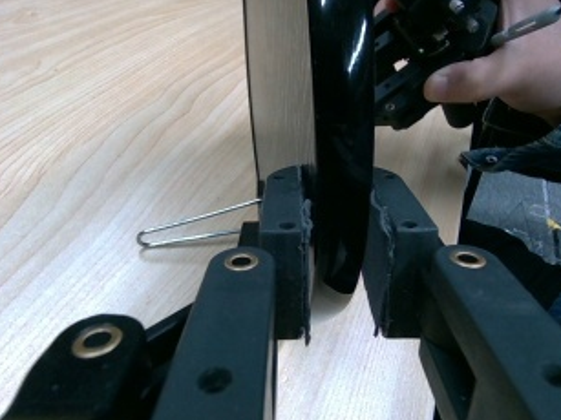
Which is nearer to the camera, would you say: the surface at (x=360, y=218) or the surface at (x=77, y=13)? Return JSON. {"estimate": "surface at (x=360, y=218)"}
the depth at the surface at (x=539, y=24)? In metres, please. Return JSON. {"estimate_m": 0.193}
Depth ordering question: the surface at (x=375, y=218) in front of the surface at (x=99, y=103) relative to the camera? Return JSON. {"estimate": true}
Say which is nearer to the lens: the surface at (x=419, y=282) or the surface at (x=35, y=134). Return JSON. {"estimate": "surface at (x=419, y=282)"}
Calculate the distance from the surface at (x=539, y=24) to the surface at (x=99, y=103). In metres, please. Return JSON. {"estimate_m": 0.288}
